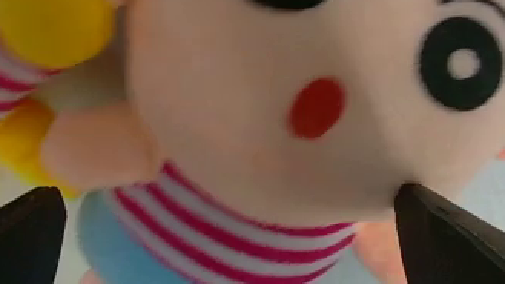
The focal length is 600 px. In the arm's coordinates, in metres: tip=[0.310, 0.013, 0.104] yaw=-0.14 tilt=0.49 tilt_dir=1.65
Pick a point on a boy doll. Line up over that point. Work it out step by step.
Boy doll: at (339, 63)
Going straight down, the gripper lands at: (229, 195)
Offset right in the image ≈ 0.025 m
Offset up in the image ≈ 0.039 m
Image right, in the arm's axes = (cos(yaw), sin(yaw)) = (cos(-0.14), sin(-0.14)) = (0.990, -0.140)
Image up, in the arm's axes = (-sin(yaw), cos(yaw)) = (0.140, 0.990)
Move = offset right · image right + offset up · image up = 0.025 · (0.990, -0.140) + 0.039 · (0.140, 0.990) = (0.030, 0.035) m
Goal = tip + move = (0.310, 0.013) + (0.030, 0.035) = (0.340, 0.048) m
Distance to move = √(0.030² + 0.035²) = 0.046 m
Lined up before moving (within 0.02 m)? 0.046 ≥ 0.02, so no
